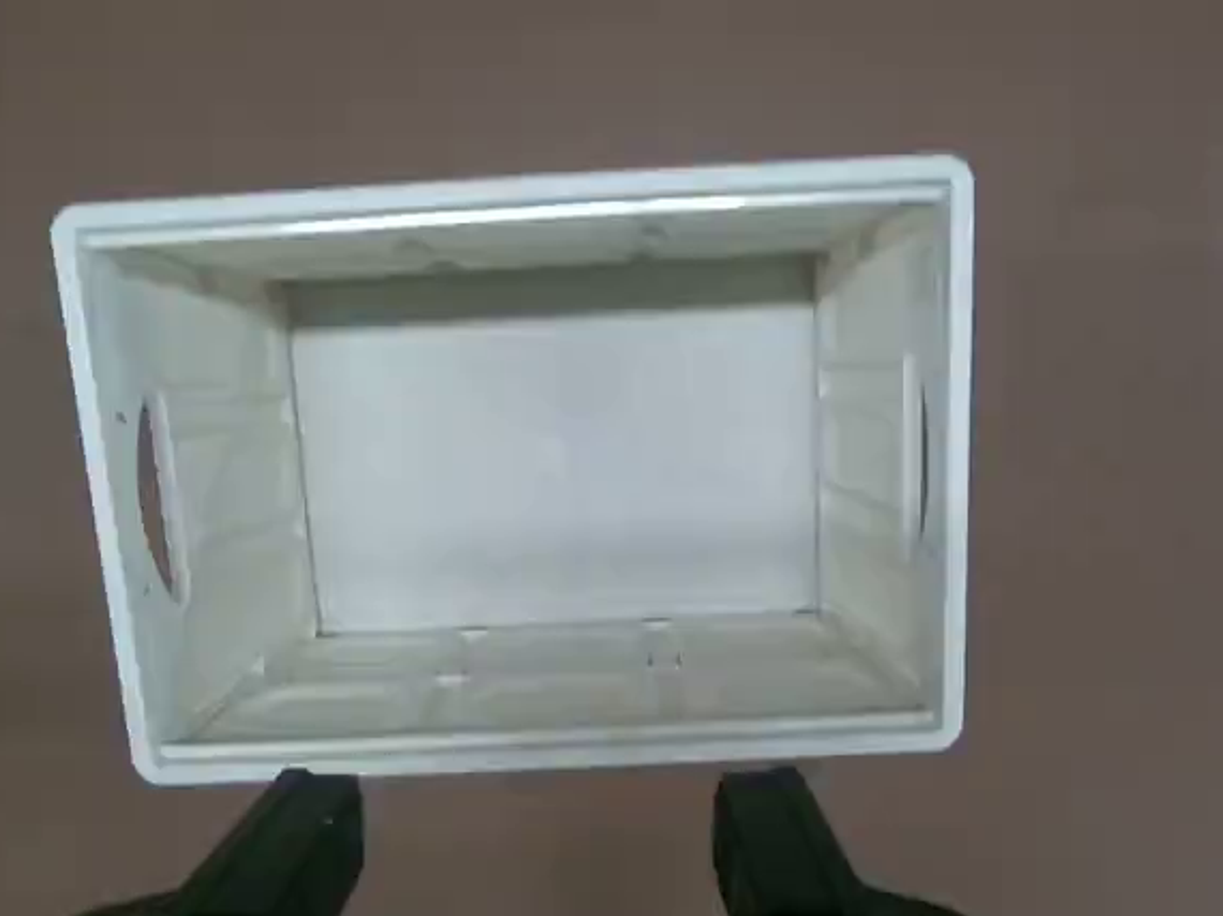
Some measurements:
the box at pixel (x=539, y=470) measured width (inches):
11.0
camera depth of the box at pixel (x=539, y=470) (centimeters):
58.3
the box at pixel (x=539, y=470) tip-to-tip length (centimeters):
41.3
